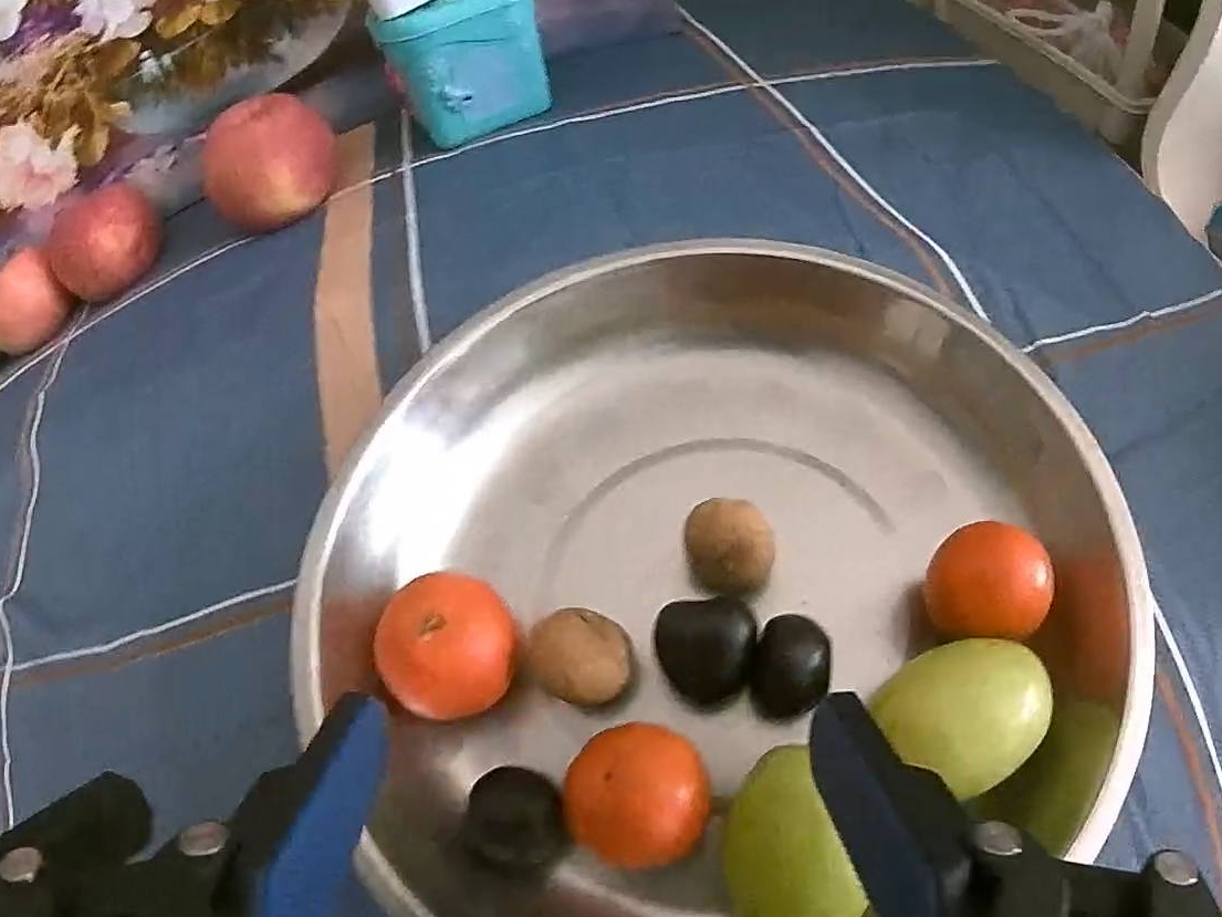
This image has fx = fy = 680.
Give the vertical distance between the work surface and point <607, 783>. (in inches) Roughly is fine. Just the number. 1
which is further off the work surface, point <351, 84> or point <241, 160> point <241, 160>
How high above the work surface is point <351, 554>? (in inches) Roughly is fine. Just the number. 1
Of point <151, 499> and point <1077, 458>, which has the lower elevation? point <151, 499>
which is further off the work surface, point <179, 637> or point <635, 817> point <635, 817>
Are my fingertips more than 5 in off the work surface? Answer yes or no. No.
